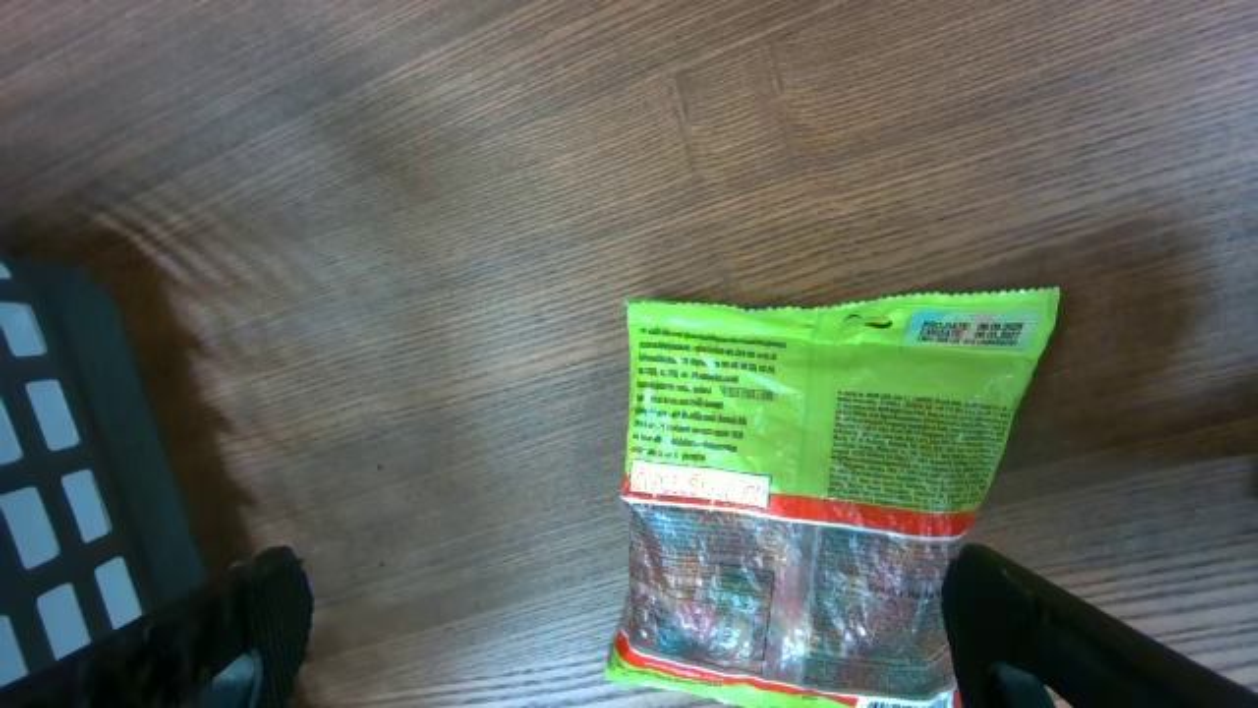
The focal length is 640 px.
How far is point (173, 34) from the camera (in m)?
0.266
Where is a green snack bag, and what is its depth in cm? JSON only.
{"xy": [818, 415], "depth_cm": 22.1}
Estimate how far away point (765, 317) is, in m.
0.222
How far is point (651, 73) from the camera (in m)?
0.242
